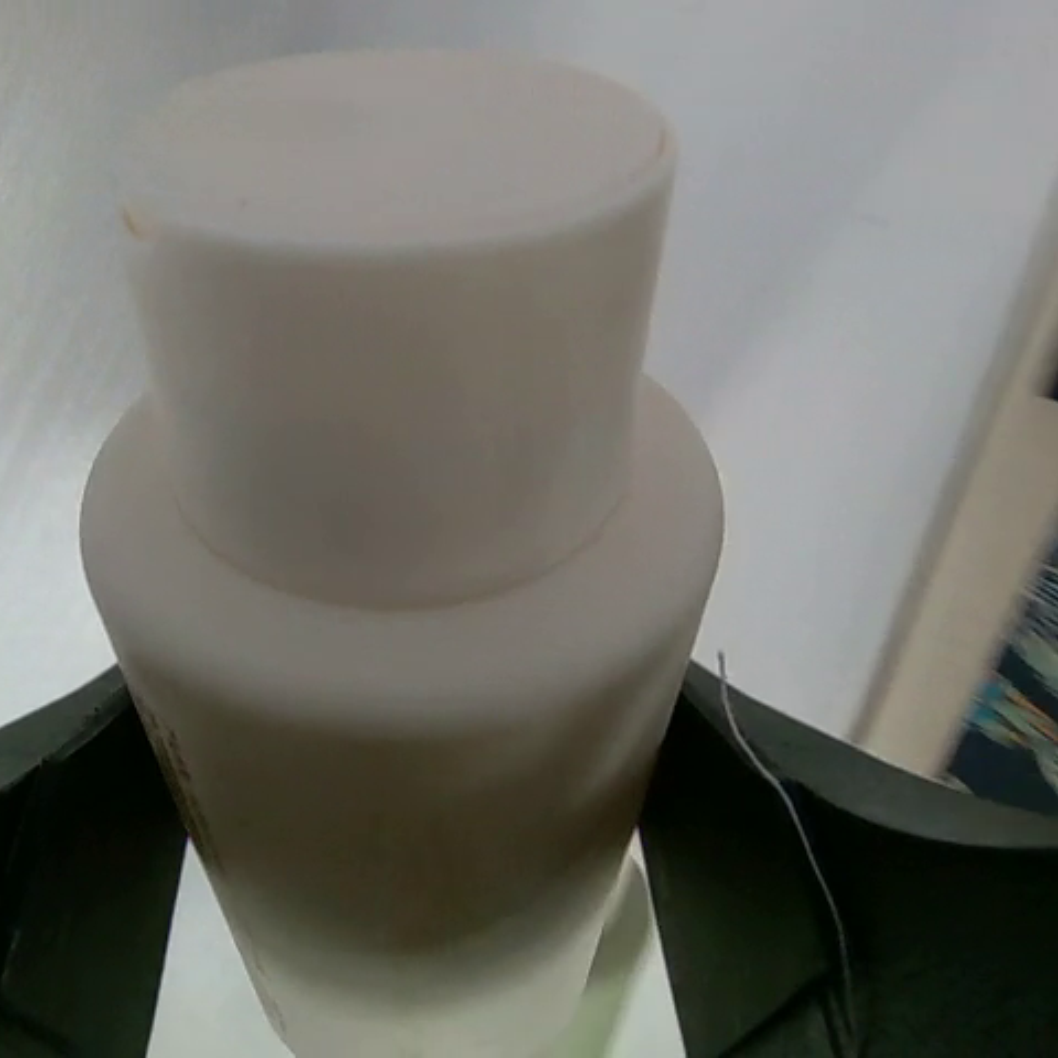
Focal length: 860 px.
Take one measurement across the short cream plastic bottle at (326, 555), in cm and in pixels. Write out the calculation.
Actual size ≈ 5.9 cm
Edges: (84, 555), (717, 555)
Size in the image = 717 - 84 = 633 px
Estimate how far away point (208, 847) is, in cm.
10.0
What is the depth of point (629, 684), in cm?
7.6
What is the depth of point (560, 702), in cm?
7.1
